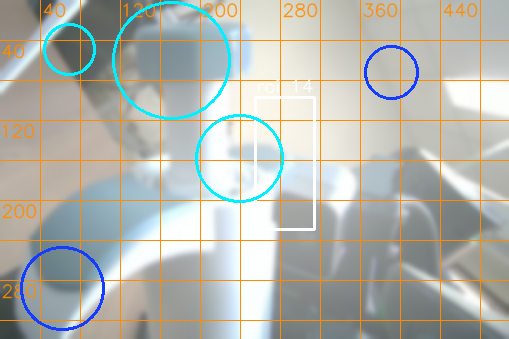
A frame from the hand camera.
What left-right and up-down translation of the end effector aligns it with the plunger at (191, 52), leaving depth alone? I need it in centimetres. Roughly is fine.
left by 0 centimeters / up by 6 centimeters
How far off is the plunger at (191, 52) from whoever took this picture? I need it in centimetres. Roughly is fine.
about 6 centimeters
